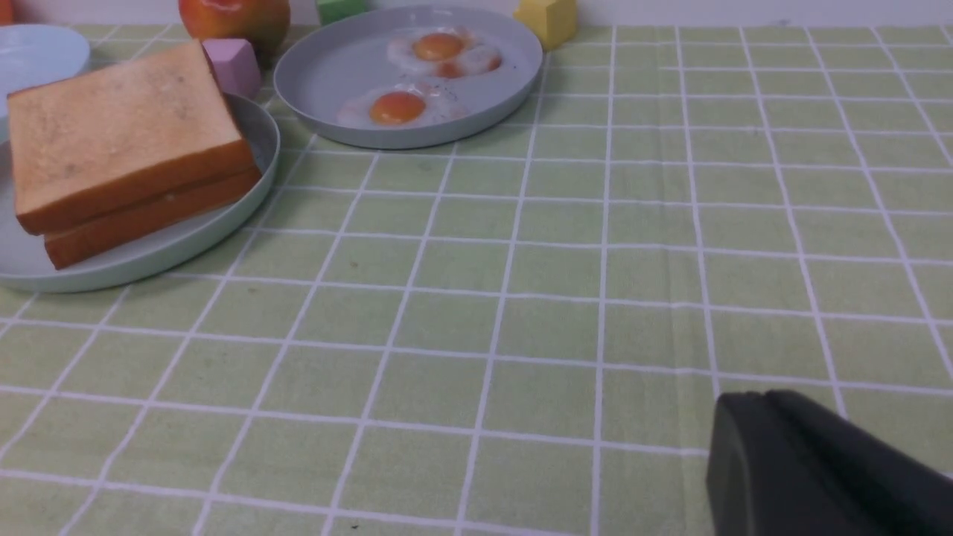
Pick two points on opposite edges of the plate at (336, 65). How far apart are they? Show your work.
Actual span: about 18.3 cm
Edge pixels: (276, 92), (542, 62)
Span in the image = sqrt((542 - 276)^2 + (92 - 62)^2) = 268 px
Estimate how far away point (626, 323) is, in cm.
31.1
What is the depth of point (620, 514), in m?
0.245
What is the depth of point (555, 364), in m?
0.296
